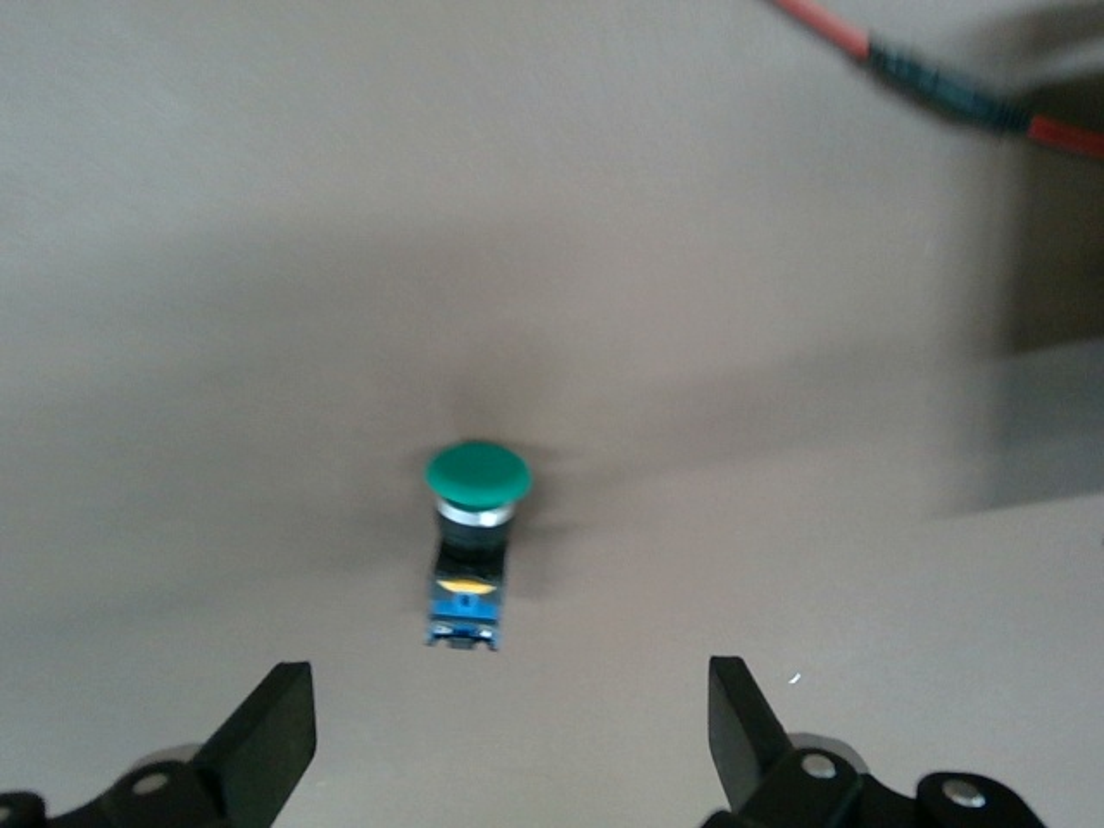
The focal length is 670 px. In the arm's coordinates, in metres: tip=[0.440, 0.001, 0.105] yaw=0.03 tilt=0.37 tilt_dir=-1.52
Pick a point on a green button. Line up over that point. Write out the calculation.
Green button: pixel (473, 475)
Spot straight below the gripper: (526, 479)
Offset right in the picture ≈ -0.019 m
Offset up in the picture ≈ 0.004 m
Picture right, in the arm's axes = (cos(yaw), sin(yaw)) = (cos(0.03), sin(0.03)) = (1.000, 0.030)
Picture up, in the arm's axes = (-sin(yaw), cos(yaw)) = (-0.030, 1.000)
Move = offset right × picture right + offset up × picture up = -0.019 × (1.000, 0.030) + 0.004 × (-0.030, 1.000) = (-0.019, 0.003) m
Goal = tip + move = (0.440, 0.001) + (-0.019, 0.003) = (0.421, 0.004) m
Distance to move = √((-0.019)² + 0.003²) = 0.019 m
Lined up before moving (within 0.02 m)? 0.019 < 0.02, so yes
